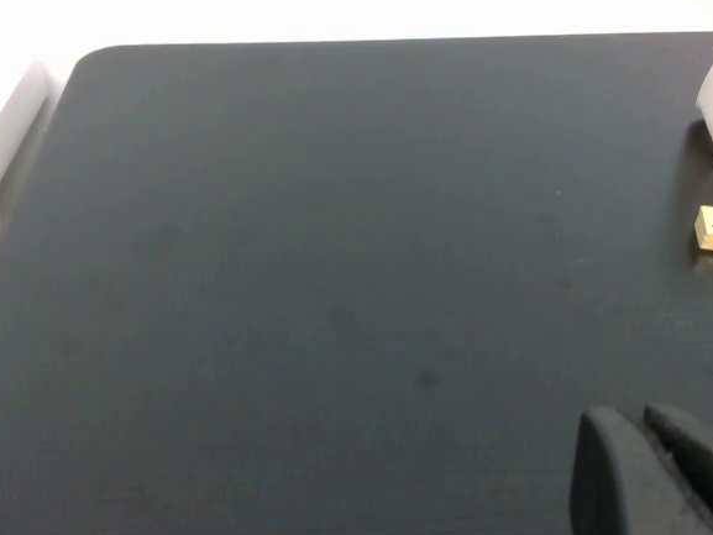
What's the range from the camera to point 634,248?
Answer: Close to 358 mm.
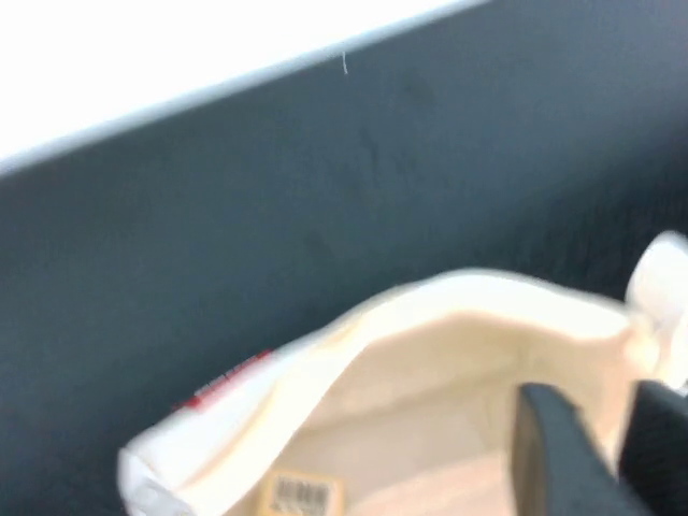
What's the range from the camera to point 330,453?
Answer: Close to 282 mm.
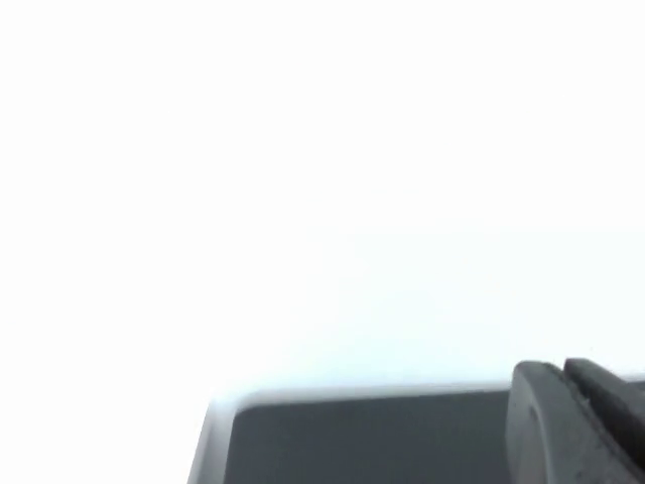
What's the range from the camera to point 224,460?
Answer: Close to 654 mm.
